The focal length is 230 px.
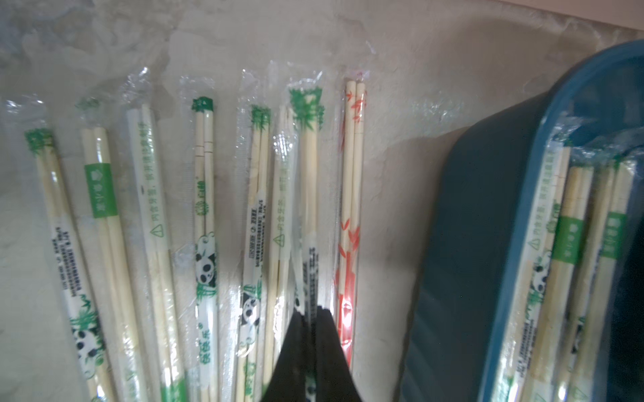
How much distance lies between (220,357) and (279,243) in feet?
0.235

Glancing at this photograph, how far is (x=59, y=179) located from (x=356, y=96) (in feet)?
0.554

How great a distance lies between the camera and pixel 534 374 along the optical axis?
138 mm

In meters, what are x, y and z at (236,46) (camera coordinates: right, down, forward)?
(-0.043, -0.079, 0.126)

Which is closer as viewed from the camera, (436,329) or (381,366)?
(436,329)

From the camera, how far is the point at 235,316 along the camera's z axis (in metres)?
0.133

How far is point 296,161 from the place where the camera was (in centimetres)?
12.7

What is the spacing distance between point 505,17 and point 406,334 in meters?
0.197

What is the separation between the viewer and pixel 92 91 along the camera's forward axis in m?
0.120

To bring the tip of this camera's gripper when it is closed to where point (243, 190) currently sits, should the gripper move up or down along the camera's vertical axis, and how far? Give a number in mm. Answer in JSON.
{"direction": "up", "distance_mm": 54}

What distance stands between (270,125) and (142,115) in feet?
0.220

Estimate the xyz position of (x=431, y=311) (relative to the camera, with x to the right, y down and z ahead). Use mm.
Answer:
(64, 58, 121)

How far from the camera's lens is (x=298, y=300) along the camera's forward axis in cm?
13.0

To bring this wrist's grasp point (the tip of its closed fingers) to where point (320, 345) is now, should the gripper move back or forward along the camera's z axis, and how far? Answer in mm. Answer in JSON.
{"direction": "back", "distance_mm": 21}

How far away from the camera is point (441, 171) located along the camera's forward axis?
14.1cm

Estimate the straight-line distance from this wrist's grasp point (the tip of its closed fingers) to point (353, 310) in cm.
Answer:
5.1

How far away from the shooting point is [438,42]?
0.137 meters

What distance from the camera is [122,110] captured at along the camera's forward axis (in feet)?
0.393

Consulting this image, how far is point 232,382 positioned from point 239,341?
0.85 inches

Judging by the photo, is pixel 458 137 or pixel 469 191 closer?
pixel 469 191

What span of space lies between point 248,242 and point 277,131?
0.061 metres

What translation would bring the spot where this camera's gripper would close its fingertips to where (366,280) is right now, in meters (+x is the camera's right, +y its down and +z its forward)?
(0.033, -0.001, 0.045)

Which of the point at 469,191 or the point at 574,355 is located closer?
the point at 469,191

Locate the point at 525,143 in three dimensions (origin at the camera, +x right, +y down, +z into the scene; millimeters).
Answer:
(76, -18, 81)

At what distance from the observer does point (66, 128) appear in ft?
0.395
